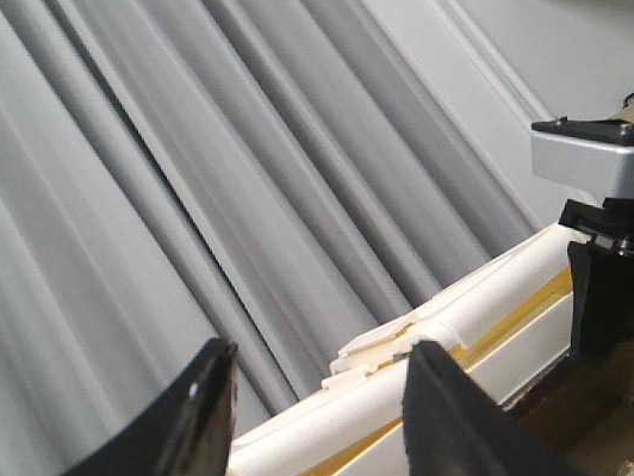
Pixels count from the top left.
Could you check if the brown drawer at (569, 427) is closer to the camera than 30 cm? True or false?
False
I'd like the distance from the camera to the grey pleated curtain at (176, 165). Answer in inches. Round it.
In camera coordinates, the grey pleated curtain at (176, 165) has a depth of 37 in.
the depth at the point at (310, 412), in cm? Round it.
The range from the camera to the point at (310, 412) is 37 cm.
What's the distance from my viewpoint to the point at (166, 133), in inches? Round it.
The distance from the camera to the point at (166, 133) is 38 in.
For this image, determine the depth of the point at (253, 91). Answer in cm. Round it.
From where the picture was taken, the point at (253, 91) is about 102 cm away.
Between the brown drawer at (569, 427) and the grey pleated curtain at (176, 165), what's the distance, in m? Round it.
The 3D distance between the brown drawer at (569, 427) and the grey pleated curtain at (176, 165) comes to 0.69 m.
